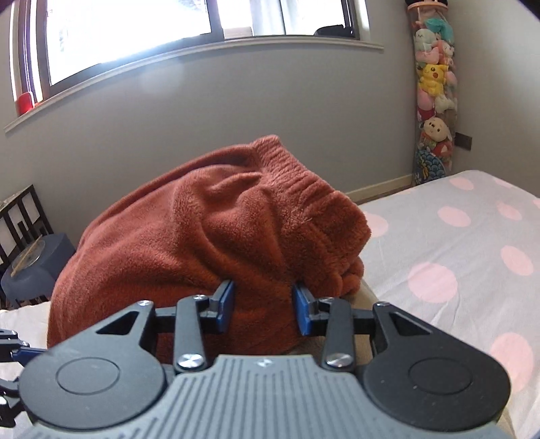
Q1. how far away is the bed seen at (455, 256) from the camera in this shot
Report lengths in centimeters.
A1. Roughly 27.6 cm

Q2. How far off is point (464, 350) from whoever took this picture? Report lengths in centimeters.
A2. Roughly 4.9 cm

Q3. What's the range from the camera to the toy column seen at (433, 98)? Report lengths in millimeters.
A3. Roughly 1030 mm

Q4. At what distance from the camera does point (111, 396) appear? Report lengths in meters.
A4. Roughly 0.039 m

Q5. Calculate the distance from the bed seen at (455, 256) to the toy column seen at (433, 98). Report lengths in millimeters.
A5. Roughly 1253 mm

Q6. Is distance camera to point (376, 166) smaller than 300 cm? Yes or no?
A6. Yes

